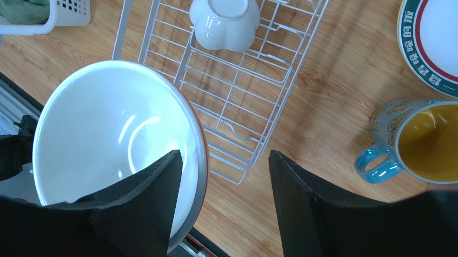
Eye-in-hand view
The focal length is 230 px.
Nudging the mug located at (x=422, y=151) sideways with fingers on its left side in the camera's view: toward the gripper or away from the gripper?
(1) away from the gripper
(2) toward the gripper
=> 1
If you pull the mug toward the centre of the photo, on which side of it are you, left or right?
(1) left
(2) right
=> 1
